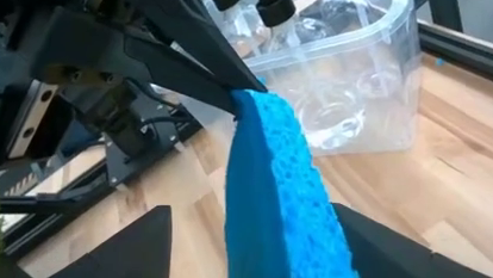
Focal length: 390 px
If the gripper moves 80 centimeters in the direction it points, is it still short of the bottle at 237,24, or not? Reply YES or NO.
NO.

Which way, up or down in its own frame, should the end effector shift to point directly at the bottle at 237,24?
up

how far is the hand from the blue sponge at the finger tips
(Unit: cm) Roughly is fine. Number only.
5

